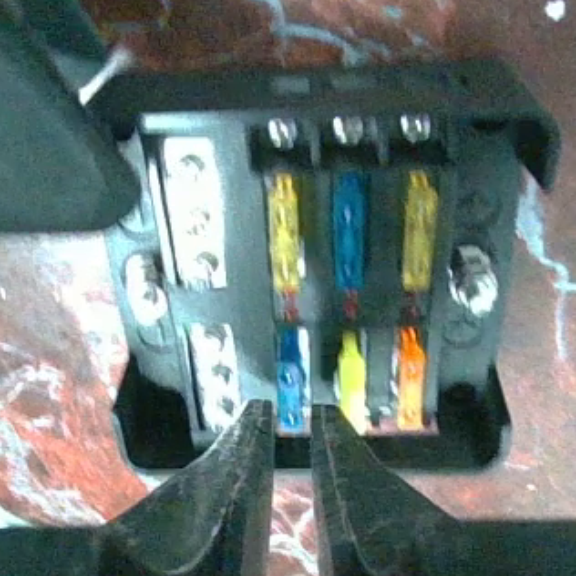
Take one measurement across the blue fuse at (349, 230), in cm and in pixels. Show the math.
Actual size ≈ 2.3 cm
Opposite edges: (349, 172), (349, 290)
Size in pixels = 290 − 172 = 118 px
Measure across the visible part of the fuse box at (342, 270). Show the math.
Actual size ≈ 8.2 cm
Opposite edges: (115, 280), (509, 263)
Size in pixels = √((509 − 115)² + (280 − 263)²) = 394 px
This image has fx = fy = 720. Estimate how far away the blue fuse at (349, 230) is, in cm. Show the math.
Depth = focal length × actual size / size in pixels = 720 × 2.3 / 118 = 14.0 cm
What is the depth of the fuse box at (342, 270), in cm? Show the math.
Depth = focal length × actual size / size in pixels = 720 × 8.2 / 394 = 15.0 cm
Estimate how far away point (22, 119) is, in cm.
9.8
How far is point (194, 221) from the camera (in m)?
0.137
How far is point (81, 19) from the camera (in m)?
0.131
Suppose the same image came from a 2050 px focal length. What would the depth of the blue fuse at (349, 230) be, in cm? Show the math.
Depth = focal length × actual size / size in pixels = 2050 × 2.3 / 118 = 40.0 cm
